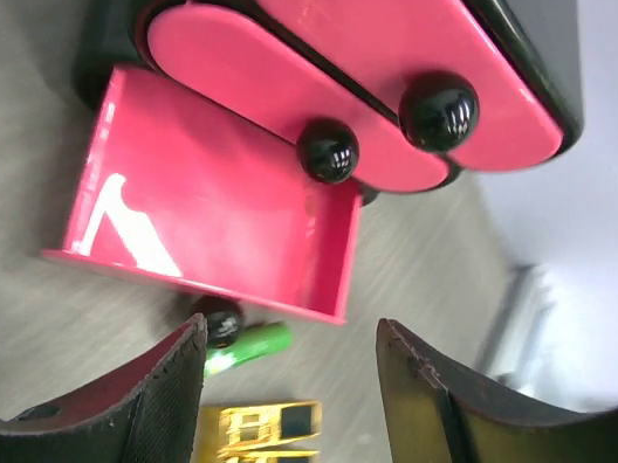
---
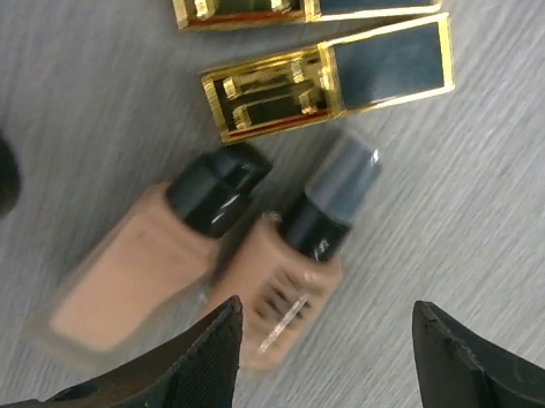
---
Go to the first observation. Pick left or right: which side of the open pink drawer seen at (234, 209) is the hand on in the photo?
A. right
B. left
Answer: A.
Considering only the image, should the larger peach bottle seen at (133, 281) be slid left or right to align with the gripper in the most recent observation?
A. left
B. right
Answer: B.
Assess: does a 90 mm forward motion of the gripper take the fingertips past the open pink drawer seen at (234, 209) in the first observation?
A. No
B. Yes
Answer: A.
